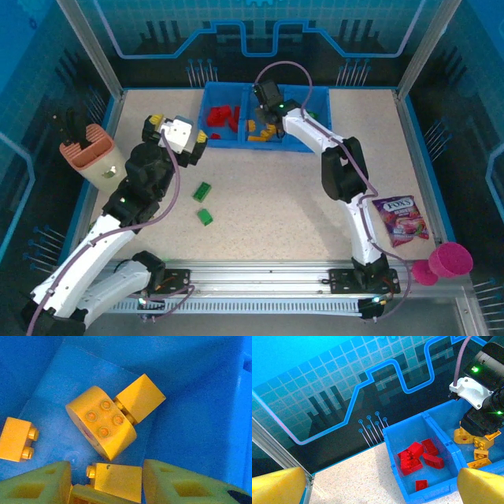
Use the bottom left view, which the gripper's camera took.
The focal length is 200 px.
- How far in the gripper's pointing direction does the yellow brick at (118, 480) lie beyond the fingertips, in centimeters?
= 4.5
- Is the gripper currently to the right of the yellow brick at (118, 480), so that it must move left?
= No.
